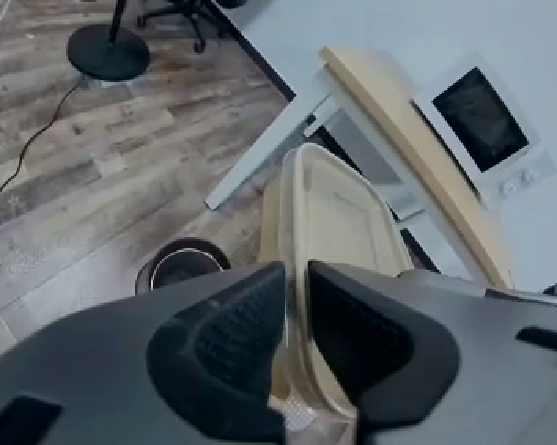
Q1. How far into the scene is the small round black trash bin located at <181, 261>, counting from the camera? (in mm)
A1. 711 millimeters

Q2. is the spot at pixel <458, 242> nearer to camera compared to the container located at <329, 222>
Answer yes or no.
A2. No

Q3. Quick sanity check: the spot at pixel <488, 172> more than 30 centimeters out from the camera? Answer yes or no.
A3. Yes

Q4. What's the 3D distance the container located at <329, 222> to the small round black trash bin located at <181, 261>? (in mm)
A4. 643 millimeters

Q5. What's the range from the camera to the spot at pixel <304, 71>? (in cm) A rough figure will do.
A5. 153 centimeters

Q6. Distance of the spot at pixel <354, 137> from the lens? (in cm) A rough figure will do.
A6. 164 centimeters

